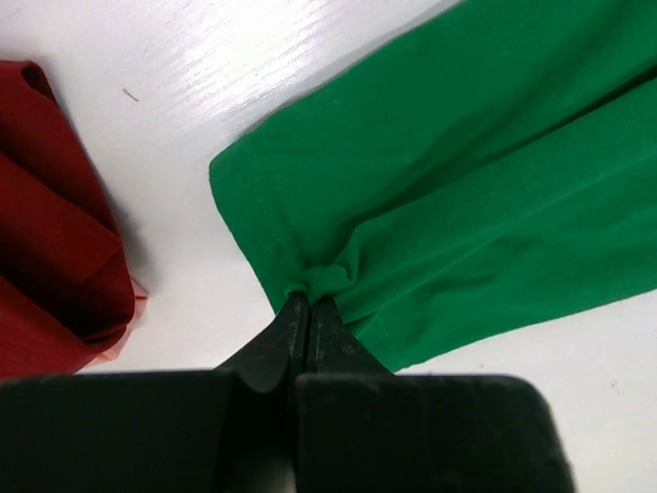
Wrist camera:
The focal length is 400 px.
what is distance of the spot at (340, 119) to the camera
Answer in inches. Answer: 6.1in.
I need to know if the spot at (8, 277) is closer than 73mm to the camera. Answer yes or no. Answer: No.
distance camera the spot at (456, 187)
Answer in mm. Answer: 163mm.
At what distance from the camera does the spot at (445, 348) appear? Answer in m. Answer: 0.214m.
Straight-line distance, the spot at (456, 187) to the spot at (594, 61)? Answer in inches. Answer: 2.5in.
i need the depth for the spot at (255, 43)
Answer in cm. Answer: 15.1cm.
